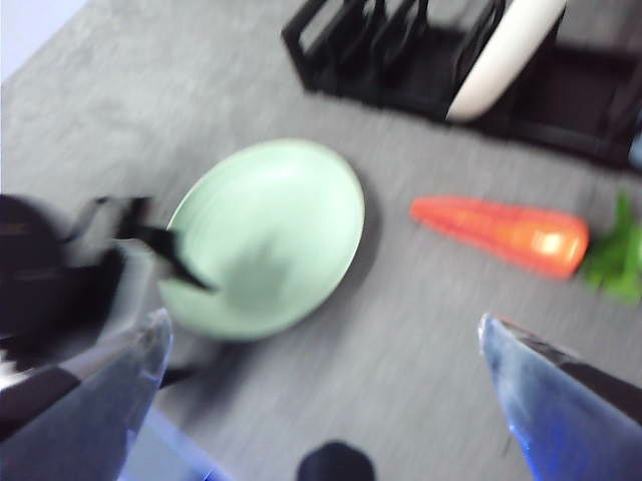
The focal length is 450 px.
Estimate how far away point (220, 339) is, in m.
0.399
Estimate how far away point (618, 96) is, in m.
0.392
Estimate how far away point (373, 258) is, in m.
0.395
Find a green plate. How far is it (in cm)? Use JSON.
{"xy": [268, 225], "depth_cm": 44.4}
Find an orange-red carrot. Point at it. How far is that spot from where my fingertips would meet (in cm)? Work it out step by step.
Where the fingertips would meet: pixel (328, 326), depth: about 13.4 cm
Orange-red carrot: pixel (543, 241), depth: about 32.4 cm
Ahead = object depth - fingertip depth = 32.4 - 13.4 = 19.0 cm
Right of the fingertips: about 15.3 cm
Down from the fingertips: about -2.5 cm
Total distance = sqrt(ahead^2 + right^2 + down^2) = sqrt(19.0^2 + 15.3^2 + (-2.5)^2) = 24.5 cm
